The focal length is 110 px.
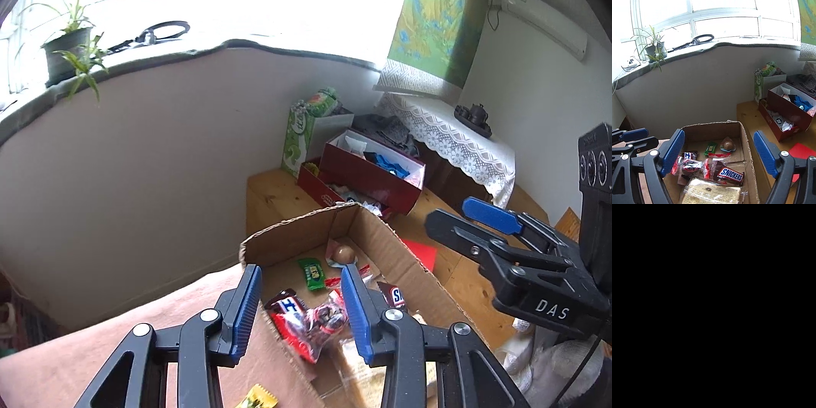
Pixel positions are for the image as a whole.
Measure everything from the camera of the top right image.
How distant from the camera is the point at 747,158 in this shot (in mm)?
198

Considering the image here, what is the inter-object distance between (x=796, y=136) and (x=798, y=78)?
43.9 cm

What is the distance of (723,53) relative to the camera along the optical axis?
0.59 meters

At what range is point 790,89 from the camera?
552mm

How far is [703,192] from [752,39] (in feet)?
4.05

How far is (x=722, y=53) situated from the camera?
23.39 inches

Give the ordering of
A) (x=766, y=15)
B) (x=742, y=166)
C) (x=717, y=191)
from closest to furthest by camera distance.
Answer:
1. (x=717, y=191)
2. (x=742, y=166)
3. (x=766, y=15)

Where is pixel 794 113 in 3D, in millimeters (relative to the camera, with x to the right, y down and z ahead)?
(401, 57, 436)

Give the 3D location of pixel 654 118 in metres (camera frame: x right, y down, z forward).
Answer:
(-0.481, 0.133, 0.783)

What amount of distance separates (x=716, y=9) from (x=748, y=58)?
0.94 metres

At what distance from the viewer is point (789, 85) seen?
0.56 m

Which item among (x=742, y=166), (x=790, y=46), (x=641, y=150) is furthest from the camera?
(x=790, y=46)

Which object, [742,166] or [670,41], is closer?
[742,166]

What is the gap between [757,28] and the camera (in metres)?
1.14

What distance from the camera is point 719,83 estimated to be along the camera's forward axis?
0.70 meters

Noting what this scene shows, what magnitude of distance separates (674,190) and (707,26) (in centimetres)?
145.6

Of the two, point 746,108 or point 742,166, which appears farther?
point 746,108

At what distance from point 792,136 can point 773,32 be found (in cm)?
143.5

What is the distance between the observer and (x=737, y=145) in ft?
0.86

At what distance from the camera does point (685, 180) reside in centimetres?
20.0

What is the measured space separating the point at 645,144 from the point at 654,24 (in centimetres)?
147.4

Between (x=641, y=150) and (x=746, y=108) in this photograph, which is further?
(x=746, y=108)

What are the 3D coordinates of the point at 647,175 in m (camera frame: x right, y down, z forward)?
(-0.043, 0.046, 0.048)
